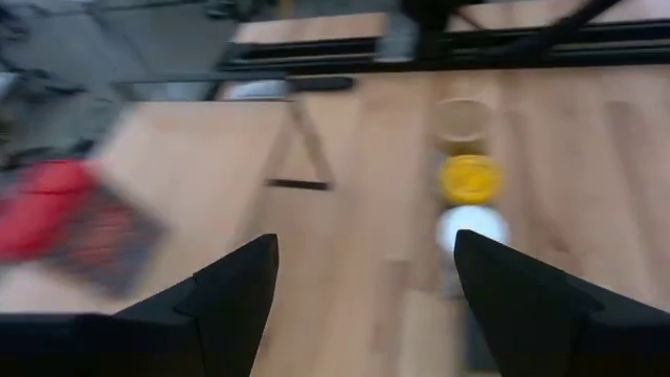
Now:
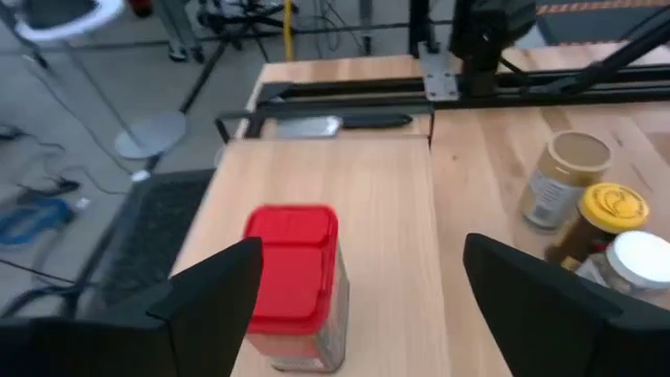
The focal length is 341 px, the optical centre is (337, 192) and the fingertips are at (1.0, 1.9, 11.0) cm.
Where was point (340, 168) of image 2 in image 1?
[218, 135]
